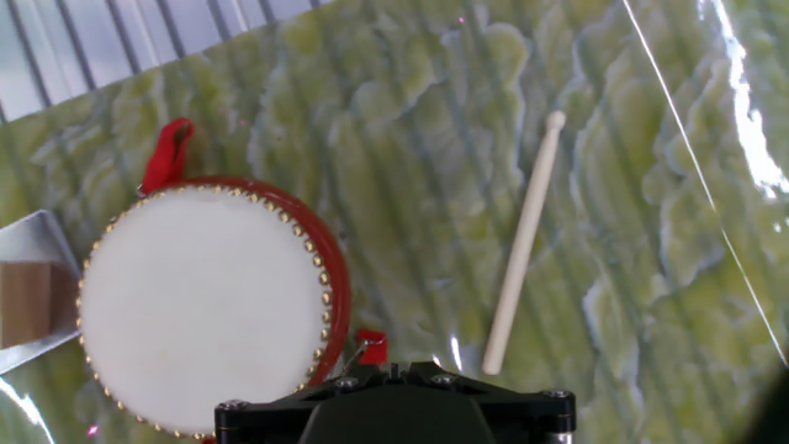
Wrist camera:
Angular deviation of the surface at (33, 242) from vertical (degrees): 89 deg
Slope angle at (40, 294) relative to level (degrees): 88 deg
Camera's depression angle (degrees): 89 deg
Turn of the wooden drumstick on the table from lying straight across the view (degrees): 75 deg
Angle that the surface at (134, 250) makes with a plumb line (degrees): 86 deg
